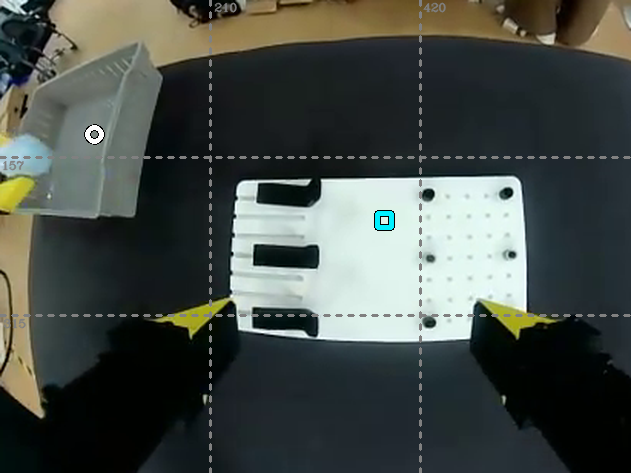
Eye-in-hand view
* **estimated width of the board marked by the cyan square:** 157 millimeters
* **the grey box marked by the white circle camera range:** 390 millimeters
